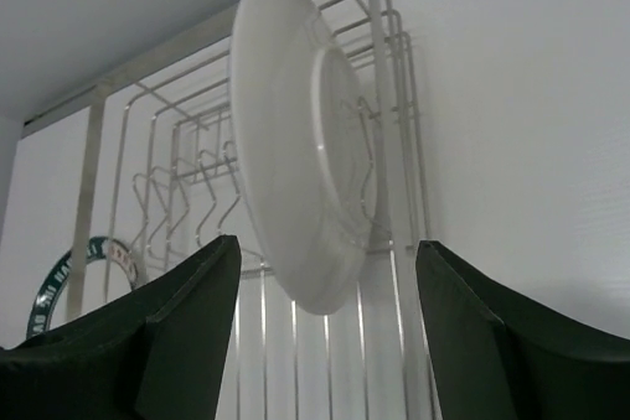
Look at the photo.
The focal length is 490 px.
Input: Based on this wrist cam shot, is the plate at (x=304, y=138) left of where the TCP is now?
Output: Yep.
Input: Distance from the jaw tips to the plate along the approach axis?
Output: The plate: 3.3 inches.
Input: Going 0.66 inches along the direction the fingers point: short of the dish rack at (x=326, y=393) still?
Output: Yep.
